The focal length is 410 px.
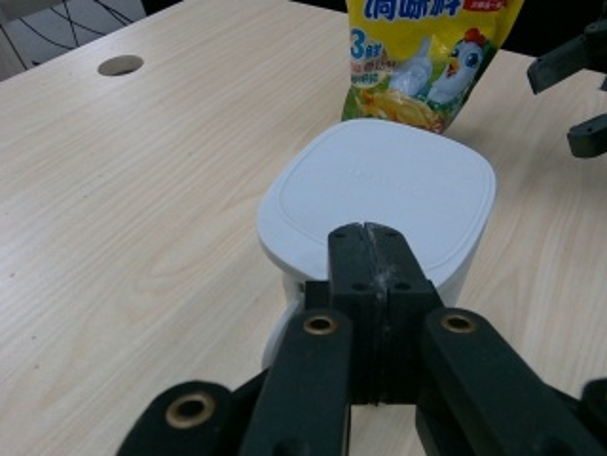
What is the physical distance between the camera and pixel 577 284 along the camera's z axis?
246 mm

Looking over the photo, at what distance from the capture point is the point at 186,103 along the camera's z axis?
414mm

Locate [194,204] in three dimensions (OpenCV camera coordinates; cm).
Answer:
(-8.1, -1.8, 31.5)

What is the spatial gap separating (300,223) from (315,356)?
64 mm

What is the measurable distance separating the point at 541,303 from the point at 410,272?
0.651 feet

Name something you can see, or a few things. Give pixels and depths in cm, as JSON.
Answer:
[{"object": "pouch", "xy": [425, 57], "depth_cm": 28.5}]

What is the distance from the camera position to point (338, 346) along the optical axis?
0.067 m

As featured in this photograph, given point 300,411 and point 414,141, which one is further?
point 414,141

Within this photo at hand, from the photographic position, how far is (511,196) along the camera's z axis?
11.82 inches

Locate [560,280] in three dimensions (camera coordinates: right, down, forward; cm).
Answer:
(16.2, 3.3, 24.8)

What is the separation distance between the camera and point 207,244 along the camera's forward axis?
28.7 centimetres

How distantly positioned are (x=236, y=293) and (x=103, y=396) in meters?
0.087

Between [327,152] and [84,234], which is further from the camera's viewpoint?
[84,234]

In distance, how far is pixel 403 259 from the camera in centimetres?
9.1

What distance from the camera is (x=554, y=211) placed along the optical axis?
0.942 feet

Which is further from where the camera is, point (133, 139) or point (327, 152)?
point (133, 139)

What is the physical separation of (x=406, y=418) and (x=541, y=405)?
166 millimetres

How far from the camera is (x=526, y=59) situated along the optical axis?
0.444 metres
